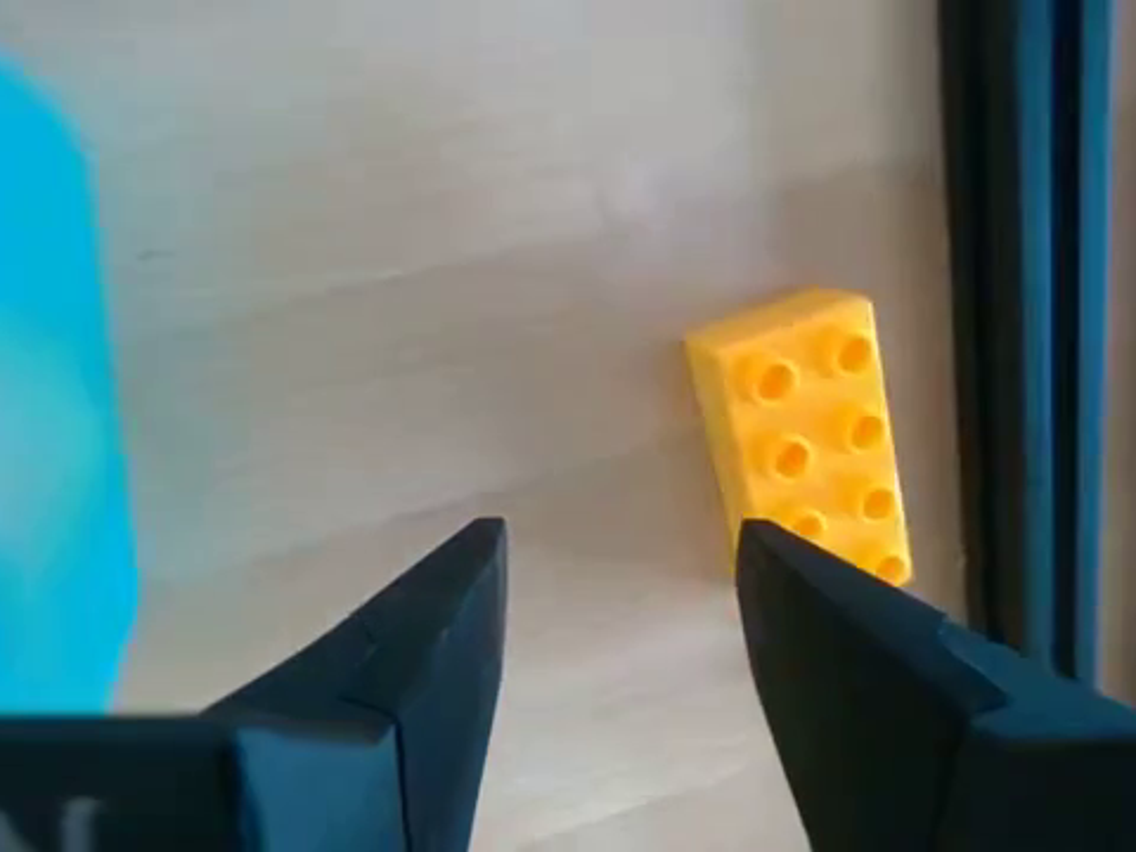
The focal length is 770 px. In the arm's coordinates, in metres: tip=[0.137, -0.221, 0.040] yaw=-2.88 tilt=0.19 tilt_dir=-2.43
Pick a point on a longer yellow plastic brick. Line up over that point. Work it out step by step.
Longer yellow plastic brick: at (786, 377)
Spot straight below the gripper: (554, 437)
Offset right in the picture ≈ 0.041 m
Offset up in the picture ≈ 0.016 m
Picture right, in the arm's axes = (cos(yaw), sin(yaw)) = (cos(-2.88), sin(-2.88)) = (-0.966, -0.259)
Picture up, in the arm's axes = (-sin(yaw), cos(yaw)) = (0.259, -0.966)
Move = offset right × picture right + offset up × picture up = 0.041 × (-0.966, -0.259) + 0.016 × (0.259, -0.966) = (-0.035, -0.026) m
Target = tip + move = (0.137, -0.221) + (-0.035, -0.026) = (0.102, -0.247) m
Distance to move = √((-0.035)² + (-0.026)²) = 0.044 m
Already lined up (within 0.02 m)? 0.044 ≥ 0.02, so no
